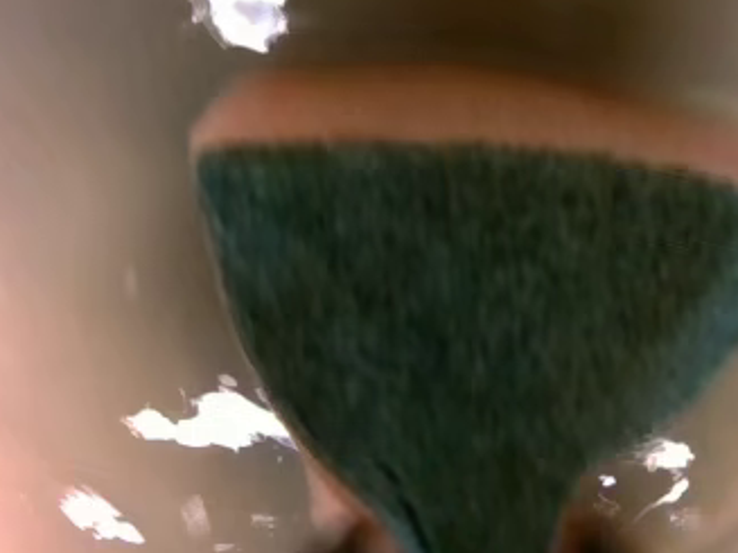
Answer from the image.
Say the depth of the surface at 71,253. -> 93 mm
Estimate the camera's range to the surface at 84,75. -> 83 mm
How much distance separates the camera from the surface at 714,260? -> 71 mm
What's the depth of the surface at 576,409 in this frame? -> 75 mm
Checking: how far is the surface at 186,86 from my camera right now? -> 83 mm
